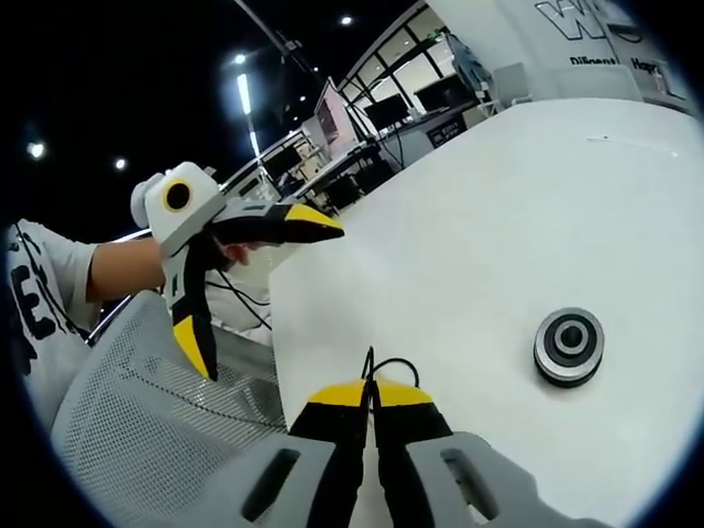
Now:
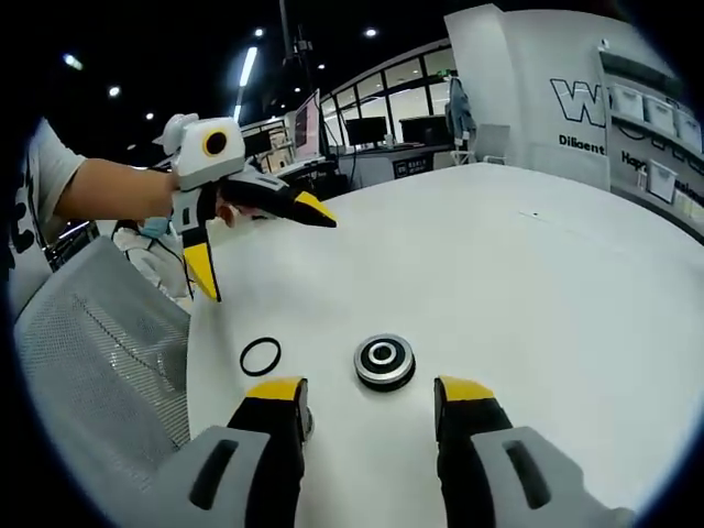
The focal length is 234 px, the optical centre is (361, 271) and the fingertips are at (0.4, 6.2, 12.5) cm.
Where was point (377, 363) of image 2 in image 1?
[566, 352]
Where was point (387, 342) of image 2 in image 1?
[576, 320]
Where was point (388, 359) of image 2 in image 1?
[580, 346]
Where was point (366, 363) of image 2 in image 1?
[552, 353]
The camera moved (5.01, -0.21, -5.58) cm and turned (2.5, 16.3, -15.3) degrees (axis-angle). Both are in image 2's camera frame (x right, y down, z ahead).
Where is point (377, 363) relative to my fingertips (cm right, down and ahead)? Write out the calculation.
Match in image 1: (566, 352)
Lens distortion: too large to triangulate
Depth ≈ 14.7 cm
Right of the camera ≈ 1.1 cm
Down from the camera ≈ 6.2 cm
From the fingertips = (right, down, depth) - fingertips = (1.1, 6.2, 14.7) - (0.4, 6.2, 12.5) = (0.7, 0.0, 2.2) cm
Between the fingers? no
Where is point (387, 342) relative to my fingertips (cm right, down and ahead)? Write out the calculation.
Match in image 1: (576, 320)
Lens distortion: too large to triangulate
Depth ≈ 16.3 cm
Right of the camera ≈ 1.9 cm
Down from the camera ≈ 5.2 cm
From the fingertips = (right, down, depth) - fingertips = (1.9, 5.2, 16.3) - (0.4, 6.2, 12.5) = (1.5, -1.0, 3.8) cm
Between the fingers? no
